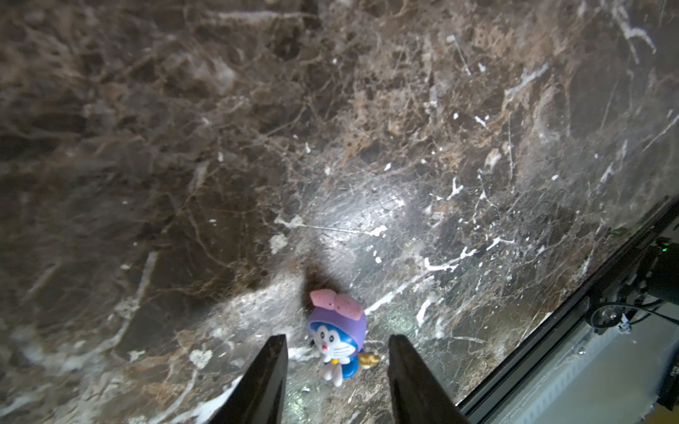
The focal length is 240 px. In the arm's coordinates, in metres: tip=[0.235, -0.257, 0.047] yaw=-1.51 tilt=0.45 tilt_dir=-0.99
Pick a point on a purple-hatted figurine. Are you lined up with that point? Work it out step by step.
Purple-hatted figurine: pixel (338, 321)
Spot straight below the gripper: (318, 308)
Error right in the picture ≈ 0.007 m
Error up in the picture ≈ -0.003 m
Picture right, in the arm's axes = (cos(yaw), sin(yaw)) = (cos(-1.51), sin(-1.51)) = (0.061, -0.998)
Picture up, in the arm's axes = (-sin(yaw), cos(yaw)) = (0.998, 0.061)
Move = error right * picture right + error up * picture up = 0.007 * (0.061, -0.998) + (-0.003) * (0.998, 0.061) = (-0.003, -0.007) m
New position = tip + move = (0.235, -0.257) + (-0.003, -0.007) = (0.232, -0.264) m
Length of the move = sqrt((-0.003)^2 + (-0.007)^2) = 0.008 m
Lined up (within 0.02 m)? 0.008 < 0.02, so yes
